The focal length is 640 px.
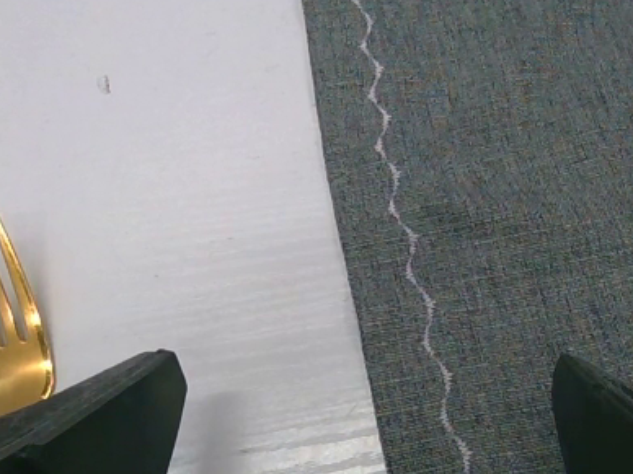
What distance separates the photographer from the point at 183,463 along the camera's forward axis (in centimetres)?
17.1

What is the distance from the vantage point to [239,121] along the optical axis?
0.713ft

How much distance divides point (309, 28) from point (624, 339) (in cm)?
14.8

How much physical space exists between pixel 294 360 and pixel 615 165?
12.0 cm

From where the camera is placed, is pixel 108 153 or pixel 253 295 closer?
pixel 253 295

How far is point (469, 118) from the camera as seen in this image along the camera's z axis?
8.30 inches

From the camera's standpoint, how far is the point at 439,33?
0.23 m

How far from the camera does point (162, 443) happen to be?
14.1 cm

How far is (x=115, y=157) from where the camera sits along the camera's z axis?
0.21 metres

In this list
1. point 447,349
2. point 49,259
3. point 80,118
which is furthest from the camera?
point 80,118

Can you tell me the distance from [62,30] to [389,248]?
0.14 m

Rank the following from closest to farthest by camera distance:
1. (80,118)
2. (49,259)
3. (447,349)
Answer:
(447,349), (49,259), (80,118)

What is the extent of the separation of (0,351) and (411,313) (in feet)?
0.38

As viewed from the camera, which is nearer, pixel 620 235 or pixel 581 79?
pixel 620 235

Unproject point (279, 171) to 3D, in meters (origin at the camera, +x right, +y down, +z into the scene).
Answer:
(-0.011, -0.020, 0.208)

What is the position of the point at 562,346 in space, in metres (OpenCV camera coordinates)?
(0.070, 0.031, 0.175)

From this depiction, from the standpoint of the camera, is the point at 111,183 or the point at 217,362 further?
the point at 111,183

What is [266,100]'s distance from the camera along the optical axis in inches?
8.66

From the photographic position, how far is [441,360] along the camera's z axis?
17.6 cm

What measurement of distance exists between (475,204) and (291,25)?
0.308 ft

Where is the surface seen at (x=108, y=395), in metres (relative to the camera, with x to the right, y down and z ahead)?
(-0.037, 0.028, 0.116)

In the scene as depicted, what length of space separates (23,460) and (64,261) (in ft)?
0.39

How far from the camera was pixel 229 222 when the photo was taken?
7.92 inches
